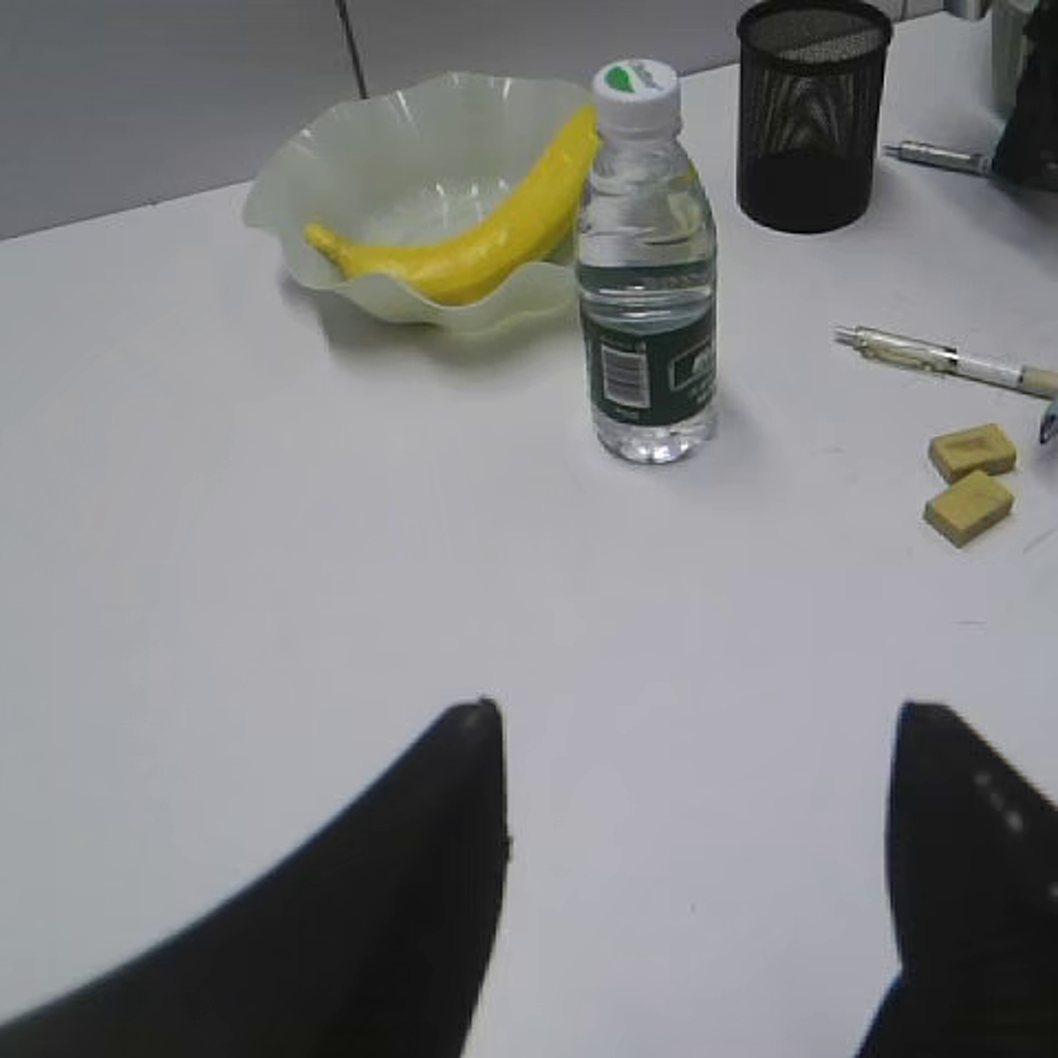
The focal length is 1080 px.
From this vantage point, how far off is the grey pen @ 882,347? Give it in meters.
0.535
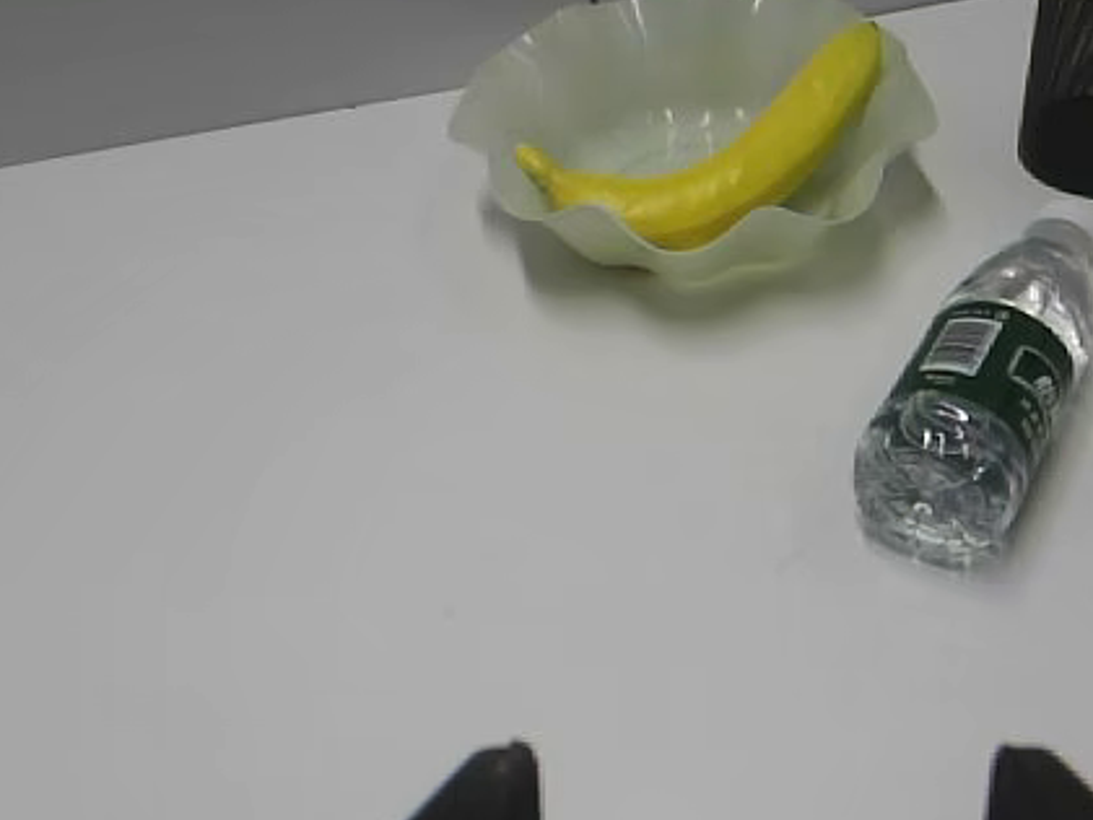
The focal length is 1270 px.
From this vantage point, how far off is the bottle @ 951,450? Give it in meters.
0.419
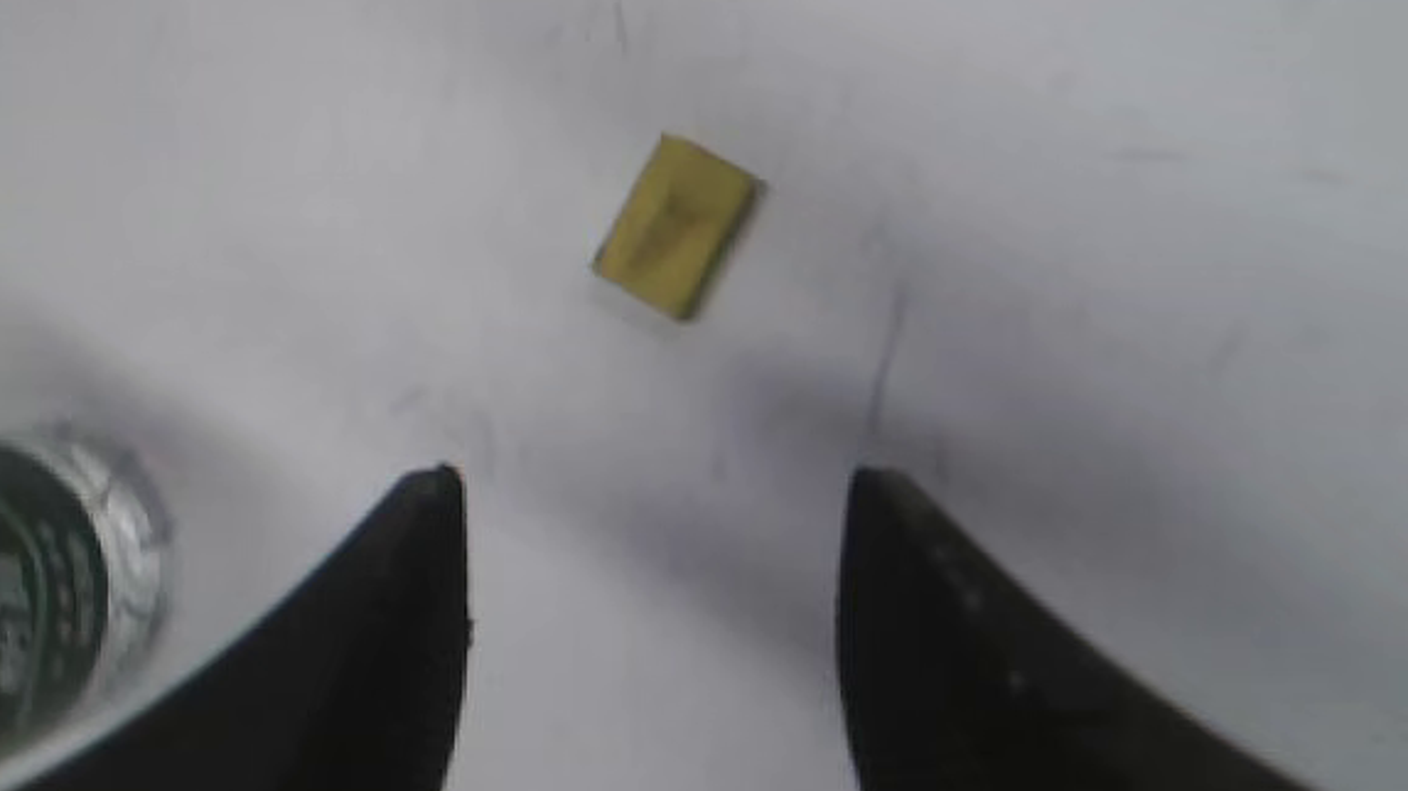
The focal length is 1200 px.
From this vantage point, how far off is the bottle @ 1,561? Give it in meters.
0.198
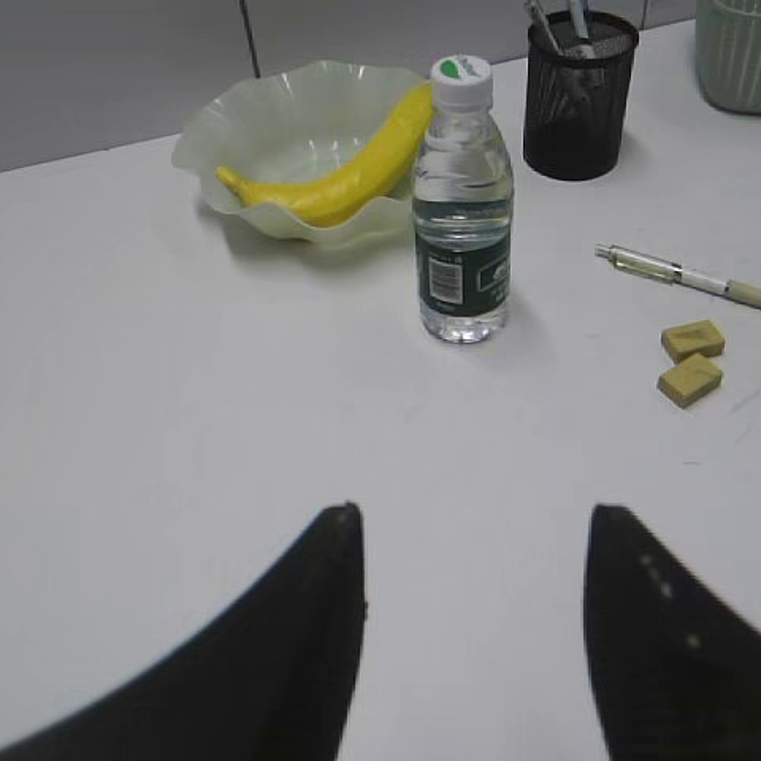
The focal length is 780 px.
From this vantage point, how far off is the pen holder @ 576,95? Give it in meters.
0.571
